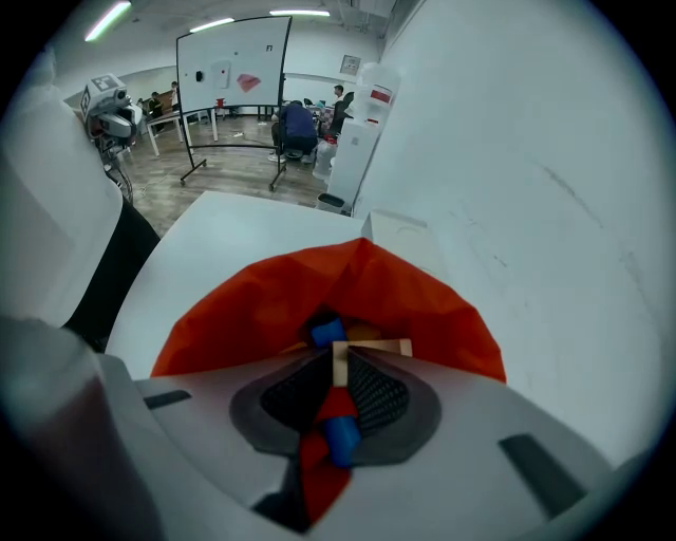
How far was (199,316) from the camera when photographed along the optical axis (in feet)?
0.204

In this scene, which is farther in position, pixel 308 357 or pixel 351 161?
pixel 351 161

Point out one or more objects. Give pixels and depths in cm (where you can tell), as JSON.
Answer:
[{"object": "red-rimmed container", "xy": [423, 308]}, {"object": "thin tan wooden block", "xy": [339, 370], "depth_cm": 10.3}]

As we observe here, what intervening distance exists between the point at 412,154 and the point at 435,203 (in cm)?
29.4

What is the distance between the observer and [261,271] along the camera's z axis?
0.253ft

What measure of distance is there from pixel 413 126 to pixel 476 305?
0.682m

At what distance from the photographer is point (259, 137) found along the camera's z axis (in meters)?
2.435

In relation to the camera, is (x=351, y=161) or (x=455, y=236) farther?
(x=351, y=161)

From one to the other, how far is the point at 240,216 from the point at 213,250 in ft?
0.347

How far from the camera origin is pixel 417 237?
287 mm

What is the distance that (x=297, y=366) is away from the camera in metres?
0.078

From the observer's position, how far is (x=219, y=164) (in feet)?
5.581

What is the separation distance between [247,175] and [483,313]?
7.582ft

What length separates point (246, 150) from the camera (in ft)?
6.691

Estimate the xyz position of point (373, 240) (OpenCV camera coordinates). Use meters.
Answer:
(0.061, -0.047, 0.266)

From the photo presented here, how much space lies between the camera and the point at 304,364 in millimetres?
82

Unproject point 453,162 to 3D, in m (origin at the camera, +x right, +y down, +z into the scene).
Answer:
(0.247, -0.225, 0.258)

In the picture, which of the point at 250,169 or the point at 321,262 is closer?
the point at 321,262
